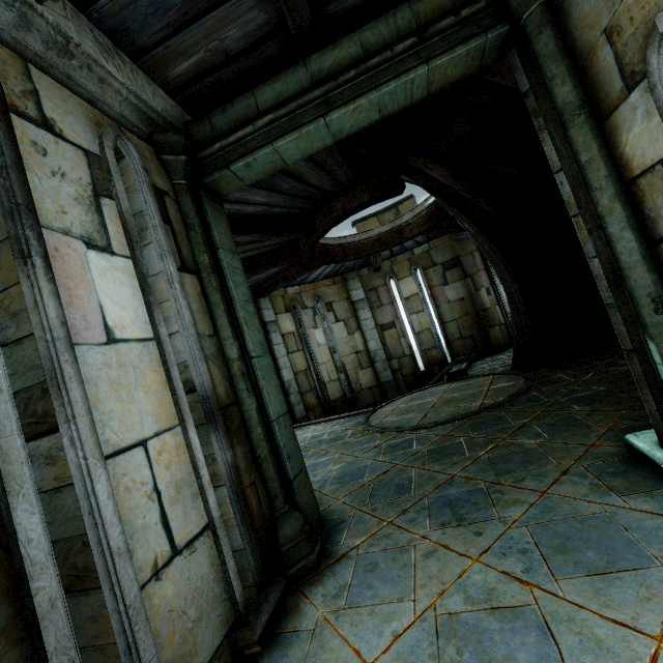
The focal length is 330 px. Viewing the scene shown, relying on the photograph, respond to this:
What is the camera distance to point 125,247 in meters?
2.22

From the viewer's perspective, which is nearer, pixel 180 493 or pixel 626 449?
pixel 180 493

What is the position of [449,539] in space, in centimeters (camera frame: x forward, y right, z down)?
(253, 90, 159)

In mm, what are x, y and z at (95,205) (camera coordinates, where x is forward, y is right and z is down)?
(2094, -1489, -795)

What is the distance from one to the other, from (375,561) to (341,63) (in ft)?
13.3

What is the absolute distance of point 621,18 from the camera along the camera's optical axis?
1.87 meters

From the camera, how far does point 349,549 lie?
282cm

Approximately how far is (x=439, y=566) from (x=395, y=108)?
3.79 meters

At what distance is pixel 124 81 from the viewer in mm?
2535

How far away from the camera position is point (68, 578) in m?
1.48

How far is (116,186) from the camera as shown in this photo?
226 centimetres

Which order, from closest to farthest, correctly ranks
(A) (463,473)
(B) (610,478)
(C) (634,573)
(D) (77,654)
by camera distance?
(D) (77,654) → (C) (634,573) → (B) (610,478) → (A) (463,473)

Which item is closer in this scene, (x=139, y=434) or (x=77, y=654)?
(x=77, y=654)

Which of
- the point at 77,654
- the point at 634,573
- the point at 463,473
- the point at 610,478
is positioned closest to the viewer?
the point at 77,654

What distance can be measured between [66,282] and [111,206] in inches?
29.6

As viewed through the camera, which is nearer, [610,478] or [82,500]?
[82,500]

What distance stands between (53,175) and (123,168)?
0.77m

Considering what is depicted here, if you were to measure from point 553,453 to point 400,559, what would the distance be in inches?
76.3

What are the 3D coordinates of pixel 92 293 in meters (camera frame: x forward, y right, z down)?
(1.87, -1.34, -0.21)

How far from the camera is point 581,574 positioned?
6.13 feet

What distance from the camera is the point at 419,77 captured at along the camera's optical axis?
2805 millimetres

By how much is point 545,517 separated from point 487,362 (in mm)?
7846

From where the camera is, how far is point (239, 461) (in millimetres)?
2611
